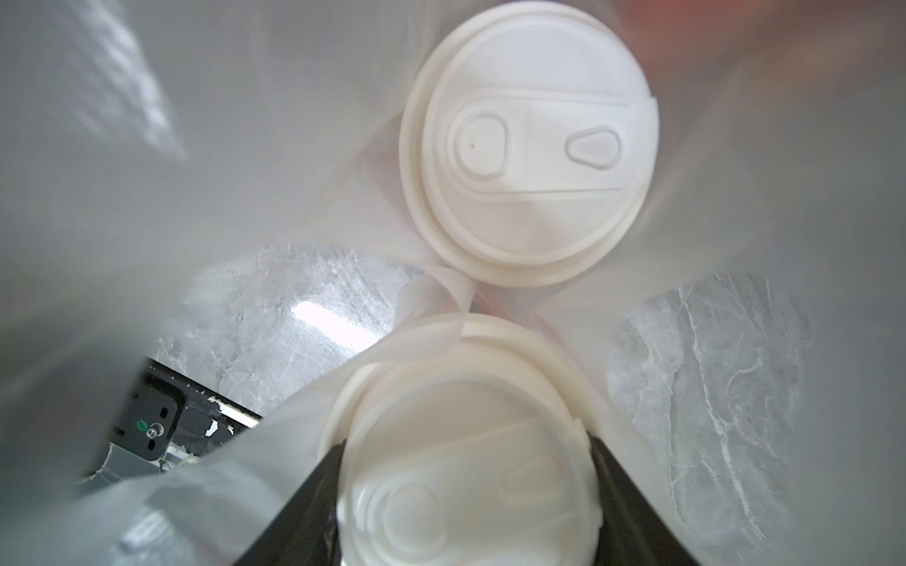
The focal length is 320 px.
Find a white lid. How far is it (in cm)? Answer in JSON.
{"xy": [470, 480], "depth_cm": 8.0}
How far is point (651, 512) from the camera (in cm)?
6.8
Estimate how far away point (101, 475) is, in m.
0.317
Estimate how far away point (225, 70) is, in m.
0.270
